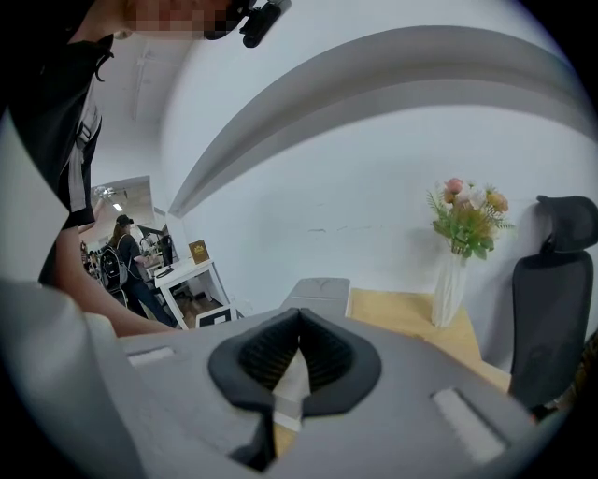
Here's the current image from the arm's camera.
Does the camera see the box at pixel <316, 294> at a greater distance than the spot at pixel <256, 216>? (Y/N)
N.

Does the camera see the spot at pixel <306, 279> from a shorter distance than the spot at pixel <334, 182>? (Y/N)
N.

what's the gap in depth from the spot at pixel <405, 208> to the spot at pixel <219, 276>
~103.1 centimetres.

What's the distance from my viewpoint to the spot at pixel <286, 256>?
~73.6 centimetres.

distance from camera to the spot at pixel <331, 292>?
~45.4 centimetres.

How distant is the box at pixel <316, 294> from the spot at pixel <331, 292>?
~5.2 centimetres.

